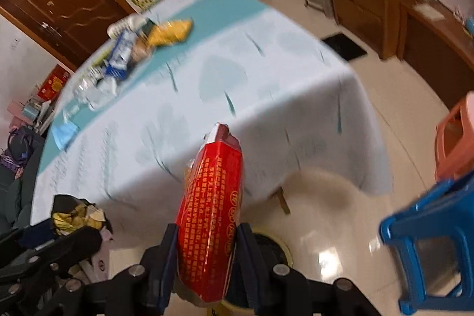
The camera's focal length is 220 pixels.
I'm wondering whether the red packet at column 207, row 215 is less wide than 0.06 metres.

Yep.

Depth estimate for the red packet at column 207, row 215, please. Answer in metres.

0.104 metres.

